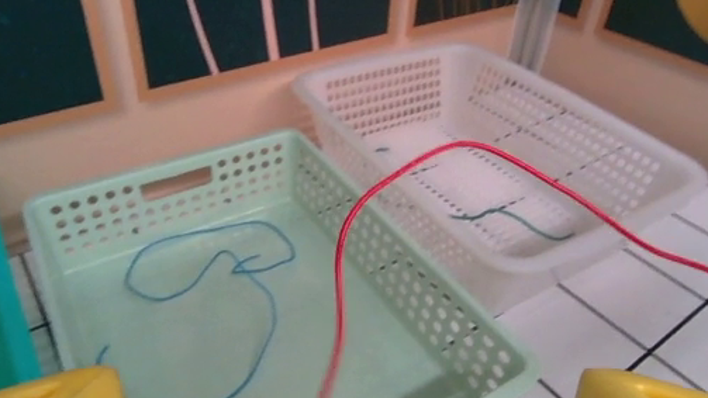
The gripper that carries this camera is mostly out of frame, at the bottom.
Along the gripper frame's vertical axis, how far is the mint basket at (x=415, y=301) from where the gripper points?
203 millimeters down
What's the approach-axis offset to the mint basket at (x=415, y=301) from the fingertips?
289 millimeters
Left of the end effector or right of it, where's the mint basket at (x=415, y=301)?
Right
